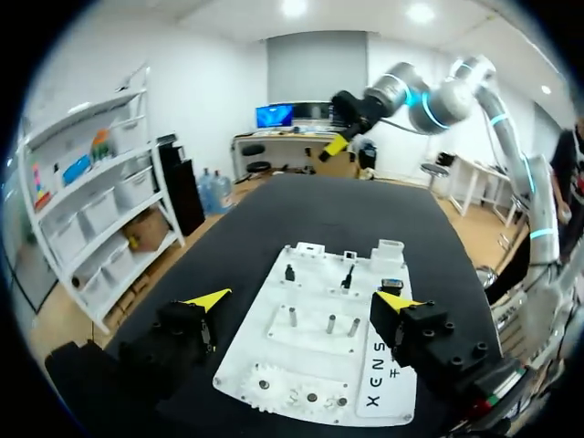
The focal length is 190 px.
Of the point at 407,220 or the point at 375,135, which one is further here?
the point at 375,135

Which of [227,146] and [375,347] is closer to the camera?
[375,347]

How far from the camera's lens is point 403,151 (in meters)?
2.456

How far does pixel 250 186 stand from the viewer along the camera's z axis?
8.140ft

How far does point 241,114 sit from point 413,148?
262.6cm

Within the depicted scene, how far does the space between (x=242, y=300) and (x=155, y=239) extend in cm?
140.7

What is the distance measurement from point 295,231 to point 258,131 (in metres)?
2.845

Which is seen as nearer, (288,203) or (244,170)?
(288,203)

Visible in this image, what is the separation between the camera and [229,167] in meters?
2.535

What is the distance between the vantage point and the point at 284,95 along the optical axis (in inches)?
109.61

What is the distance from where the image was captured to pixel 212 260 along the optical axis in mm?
372

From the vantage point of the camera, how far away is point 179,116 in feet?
4.955

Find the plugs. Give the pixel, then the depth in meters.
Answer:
[347,278], 0.270 meters

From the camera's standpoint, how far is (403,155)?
2489 millimetres

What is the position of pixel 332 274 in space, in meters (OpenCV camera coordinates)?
(0.056, 0.090, 0.329)

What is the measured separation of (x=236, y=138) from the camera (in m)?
2.478

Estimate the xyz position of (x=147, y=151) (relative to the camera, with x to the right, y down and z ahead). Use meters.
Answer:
(-1.341, -0.623, 1.194)

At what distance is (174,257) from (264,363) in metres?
1.575

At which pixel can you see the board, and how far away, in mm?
(310, 273), 334 mm
